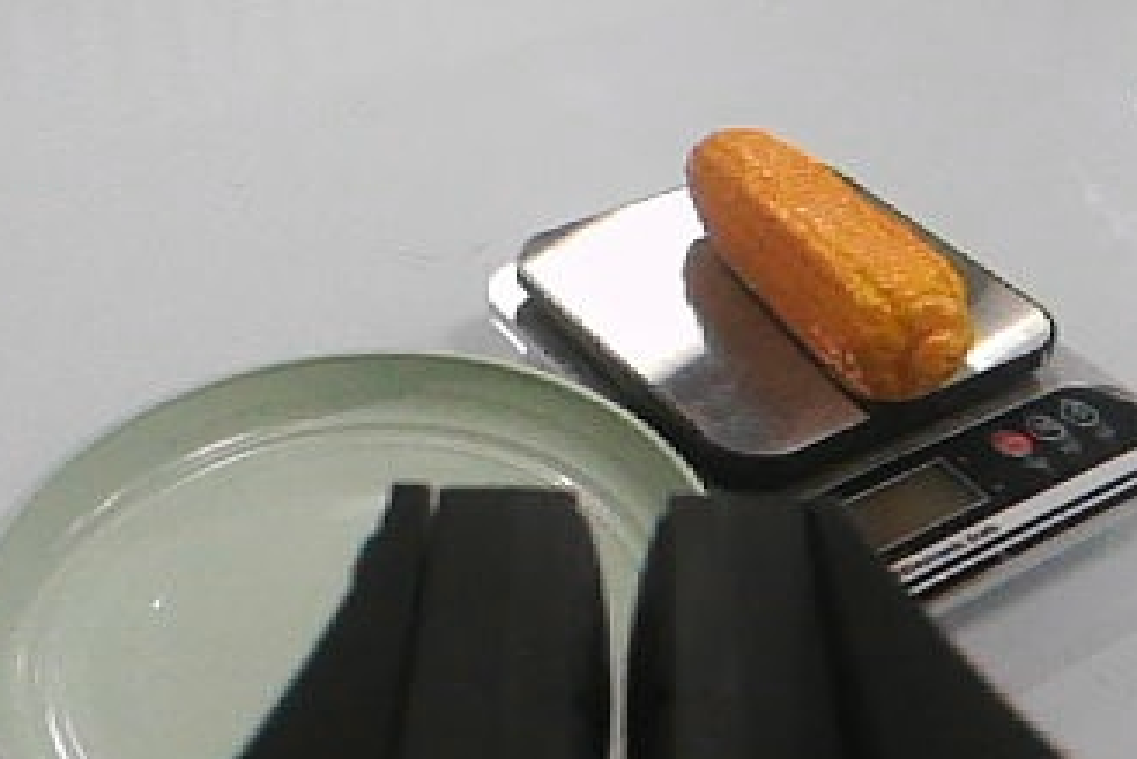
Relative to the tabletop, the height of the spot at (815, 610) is 268 mm.
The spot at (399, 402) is 17 mm above the tabletop.
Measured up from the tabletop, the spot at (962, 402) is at 28 mm.
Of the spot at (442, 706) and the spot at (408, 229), the spot at (442, 706) is higher.
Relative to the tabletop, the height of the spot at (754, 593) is 268 mm.
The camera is 340 mm above the tabletop.
